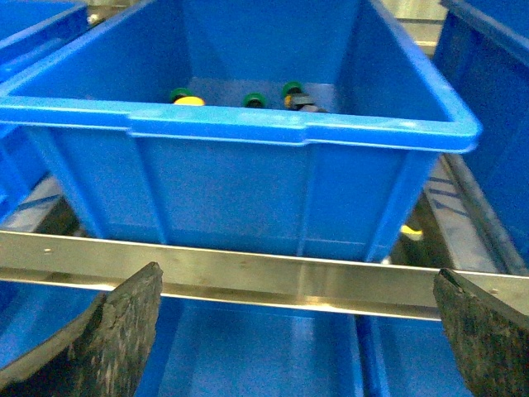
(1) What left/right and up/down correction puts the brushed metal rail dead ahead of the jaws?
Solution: left: 0.5 cm / down: 13.5 cm
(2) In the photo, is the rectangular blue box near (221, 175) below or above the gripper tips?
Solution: above
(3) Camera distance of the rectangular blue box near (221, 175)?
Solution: ~25.1 cm
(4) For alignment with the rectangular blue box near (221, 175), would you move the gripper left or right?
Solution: left
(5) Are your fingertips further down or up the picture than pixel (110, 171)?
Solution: down
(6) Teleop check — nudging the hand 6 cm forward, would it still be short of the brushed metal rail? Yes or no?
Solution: yes
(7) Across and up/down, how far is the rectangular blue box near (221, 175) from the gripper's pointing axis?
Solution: left: 4.2 cm / down: 3.8 cm
